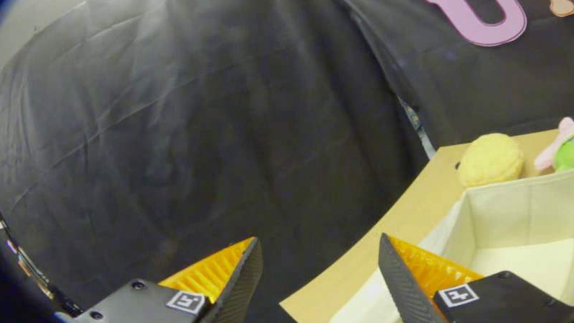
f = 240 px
The surface at (x=370, y=87) appears at a camera distance of 0.834 m.
The surface at (x=200, y=61) has a depth from the camera of 0.592 m.
Seen from the camera, the surface at (x=409, y=79) lies at a depth of 0.820 m.
The distance from the surface at (x=200, y=61) to the surface at (x=409, y=79) is 0.792 m.
From the viewpoint of this photo, the surface at (x=405, y=51) is 0.755 m away.
The actual distance between the surface at (x=405, y=51) and the surface at (x=331, y=239) is close to 0.850 m.
The camera depth at the surface at (x=280, y=147) is 0.668 m.
The surface at (x=365, y=223) has a depth from the camera of 0.761 m.
